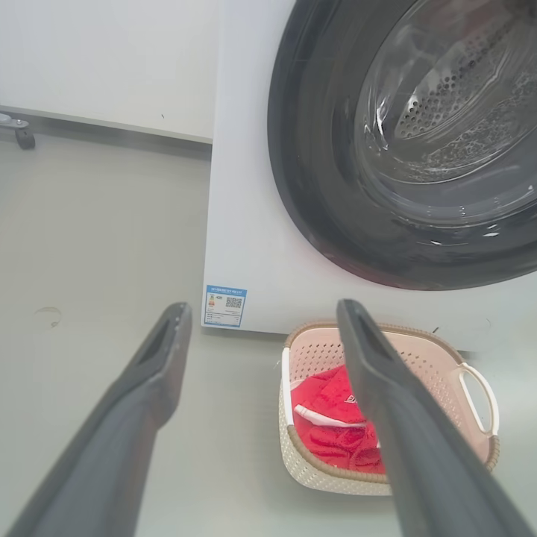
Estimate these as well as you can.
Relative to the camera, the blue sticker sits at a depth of 64.1 cm.
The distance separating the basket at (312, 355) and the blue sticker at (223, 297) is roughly 18.5 cm.
